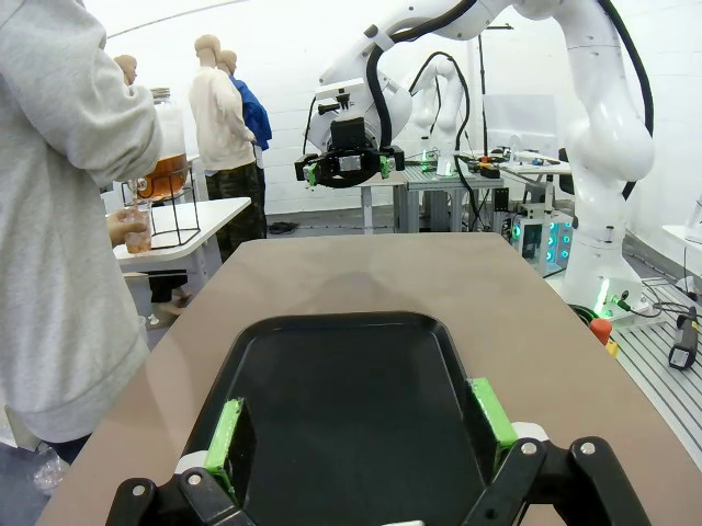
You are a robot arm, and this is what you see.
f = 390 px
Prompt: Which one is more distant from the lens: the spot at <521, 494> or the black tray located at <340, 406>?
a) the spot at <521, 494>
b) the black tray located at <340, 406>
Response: b

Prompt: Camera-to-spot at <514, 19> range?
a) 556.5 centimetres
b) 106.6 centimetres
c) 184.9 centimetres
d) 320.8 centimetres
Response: d

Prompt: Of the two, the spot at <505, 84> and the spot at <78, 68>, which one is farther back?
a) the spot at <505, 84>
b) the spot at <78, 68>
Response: a

